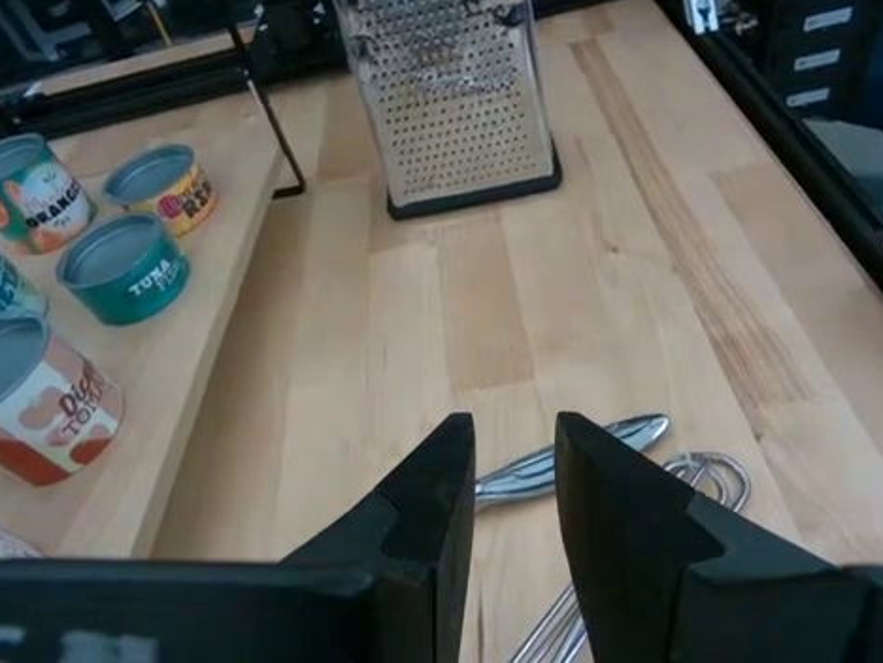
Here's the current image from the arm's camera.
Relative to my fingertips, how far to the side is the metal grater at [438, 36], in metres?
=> left 0.021 metres
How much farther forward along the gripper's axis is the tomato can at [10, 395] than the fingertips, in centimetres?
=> 13.2 centimetres
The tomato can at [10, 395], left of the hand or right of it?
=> left
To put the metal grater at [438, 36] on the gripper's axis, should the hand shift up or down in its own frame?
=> up
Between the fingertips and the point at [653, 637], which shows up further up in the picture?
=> the fingertips
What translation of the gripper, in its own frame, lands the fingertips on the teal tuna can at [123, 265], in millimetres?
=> left 202 millimetres; down 29 millimetres; forward 244 millimetres
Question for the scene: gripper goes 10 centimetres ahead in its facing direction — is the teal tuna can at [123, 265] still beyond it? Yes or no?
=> yes
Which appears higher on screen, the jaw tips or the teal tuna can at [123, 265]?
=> the teal tuna can at [123, 265]
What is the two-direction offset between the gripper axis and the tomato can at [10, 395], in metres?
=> left 0.197 metres; down 0.057 metres
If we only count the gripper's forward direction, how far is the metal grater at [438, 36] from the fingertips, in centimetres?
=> 29.9 centimetres
